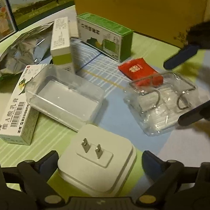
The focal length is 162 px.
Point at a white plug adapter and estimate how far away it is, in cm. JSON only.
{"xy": [102, 170], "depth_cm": 12.1}
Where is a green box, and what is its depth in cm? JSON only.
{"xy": [104, 34], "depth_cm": 23.9}
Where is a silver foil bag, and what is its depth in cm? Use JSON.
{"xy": [19, 56], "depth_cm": 24.0}
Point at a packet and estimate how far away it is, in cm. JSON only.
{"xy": [160, 105], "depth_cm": 18.3}
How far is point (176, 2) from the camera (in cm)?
20.9
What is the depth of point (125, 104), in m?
0.203
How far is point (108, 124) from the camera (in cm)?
18.7
